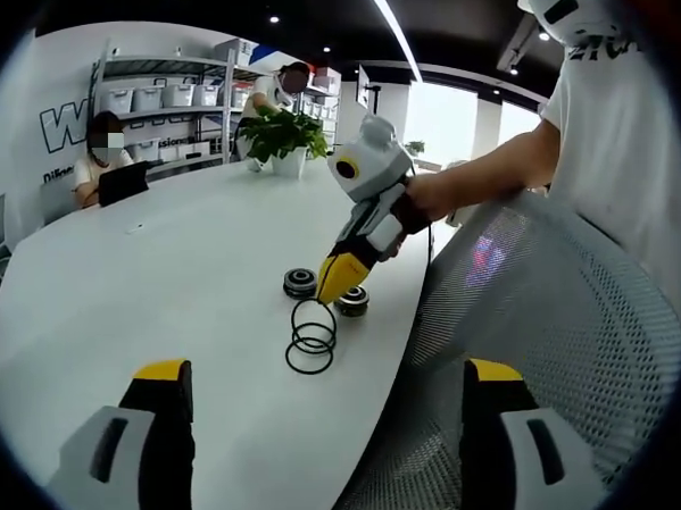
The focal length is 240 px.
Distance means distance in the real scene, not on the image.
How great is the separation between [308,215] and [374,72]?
614.7cm

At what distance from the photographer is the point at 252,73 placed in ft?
7.367

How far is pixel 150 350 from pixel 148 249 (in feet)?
0.829

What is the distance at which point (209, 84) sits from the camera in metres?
2.159

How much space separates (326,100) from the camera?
432.8cm

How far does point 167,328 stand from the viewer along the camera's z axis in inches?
8.03

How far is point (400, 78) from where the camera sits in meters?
4.562

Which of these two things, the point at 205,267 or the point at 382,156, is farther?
the point at 205,267

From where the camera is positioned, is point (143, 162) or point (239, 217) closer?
point (239, 217)

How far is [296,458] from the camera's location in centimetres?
12.3

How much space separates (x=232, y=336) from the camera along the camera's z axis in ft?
0.710

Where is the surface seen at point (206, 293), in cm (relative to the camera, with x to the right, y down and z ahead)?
(-16.9, 4.9, 26.7)

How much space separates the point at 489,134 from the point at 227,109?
5425 millimetres

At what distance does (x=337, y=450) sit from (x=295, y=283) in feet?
0.630

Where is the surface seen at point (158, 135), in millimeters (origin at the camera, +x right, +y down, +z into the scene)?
(-2048, -1355, 1879)

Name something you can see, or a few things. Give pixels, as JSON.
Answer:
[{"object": "mesh chair", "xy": [524, 319]}, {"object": "top ring", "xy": [313, 316]}]

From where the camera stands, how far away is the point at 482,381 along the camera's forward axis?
0.251ft

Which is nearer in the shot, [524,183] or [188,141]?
[524,183]
